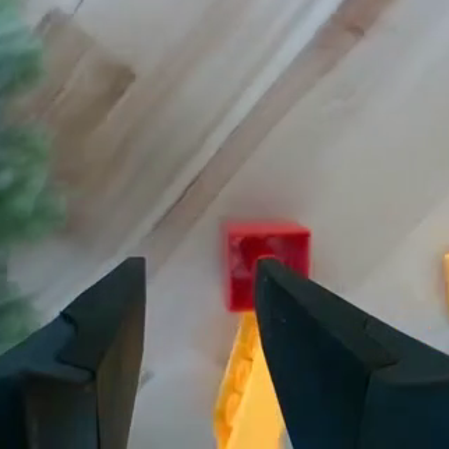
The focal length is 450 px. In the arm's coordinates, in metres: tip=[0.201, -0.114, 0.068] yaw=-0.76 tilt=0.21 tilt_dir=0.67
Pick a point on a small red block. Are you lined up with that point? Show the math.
Small red block: at (261, 239)
Going straight down, the gripper lands at: (184, 217)
Error right in the image ≈ 0.029 m
Error up in the image ≈ -0.006 m
Image right, in the arm's axes = (cos(yaw), sin(yaw)) = (cos(-0.76), sin(-0.76)) = (0.725, -0.689)
Image up, in the arm's axes = (-sin(yaw), cos(yaw)) = (0.689, 0.725)
Move = error right * image right + error up * image up = 0.029 * (0.725, -0.689) + (-0.006) * (0.689, 0.725) = (0.017, -0.024) m
Goal = tip + move = (0.201, -0.114) + (0.017, -0.024) = (0.218, -0.138) m
Distance to move = sqrt(0.017^2 + (-0.024)^2) = 0.029 m
Lined up (within 0.02 m)? 0.029 >= 0.02, so no
